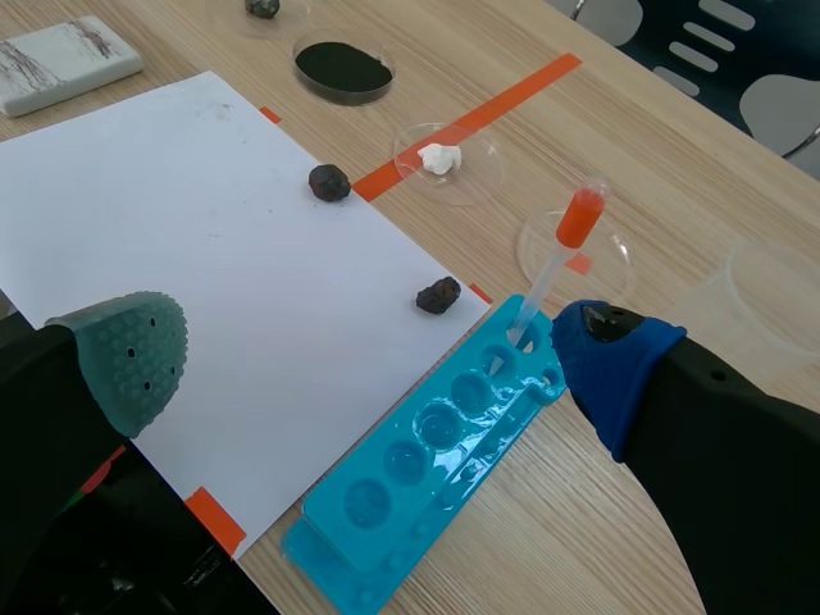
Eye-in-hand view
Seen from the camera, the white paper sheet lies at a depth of 31 cm.
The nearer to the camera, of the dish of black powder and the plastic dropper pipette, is the plastic dropper pipette.
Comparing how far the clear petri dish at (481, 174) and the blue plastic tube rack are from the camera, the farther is the clear petri dish.
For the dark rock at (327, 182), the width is 3 cm.
